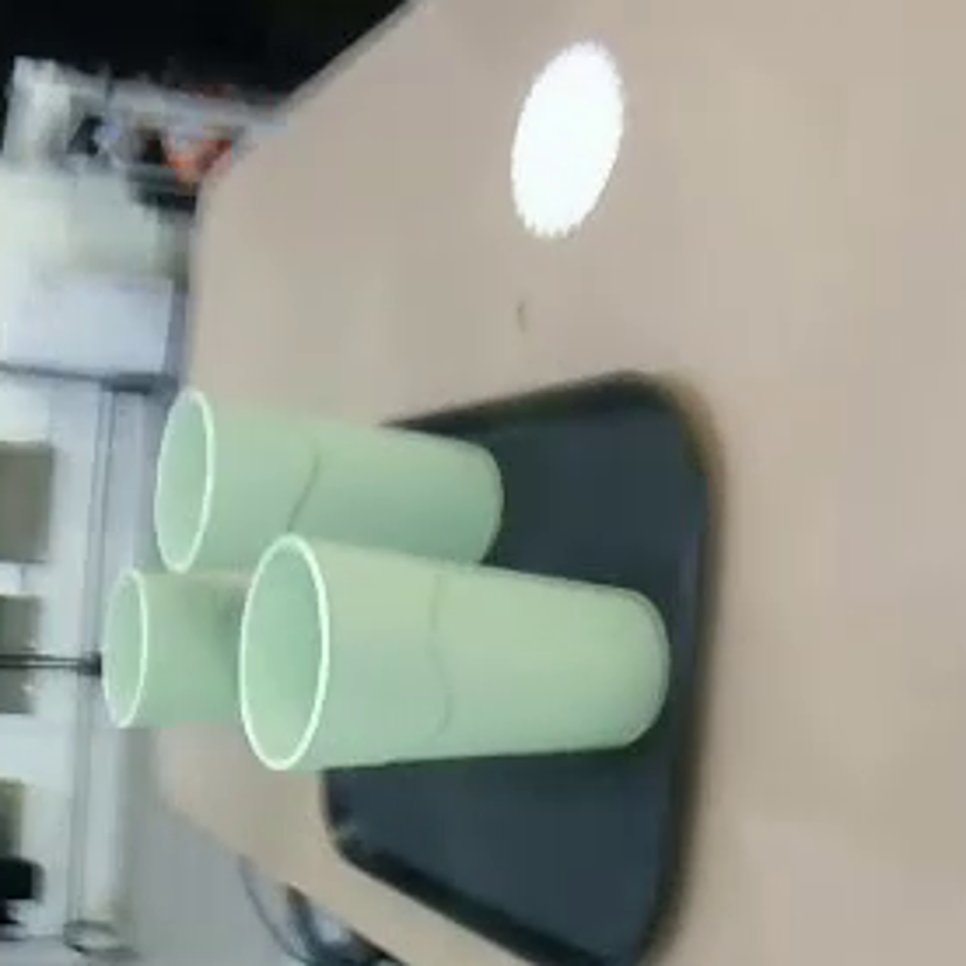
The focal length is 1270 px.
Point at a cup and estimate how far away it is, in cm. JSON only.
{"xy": [383, 659], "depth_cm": 44.4}
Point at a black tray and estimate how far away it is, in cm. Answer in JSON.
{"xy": [547, 852], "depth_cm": 58.2}
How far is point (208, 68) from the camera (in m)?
2.358
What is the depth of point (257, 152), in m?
1.006
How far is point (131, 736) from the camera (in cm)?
443.6
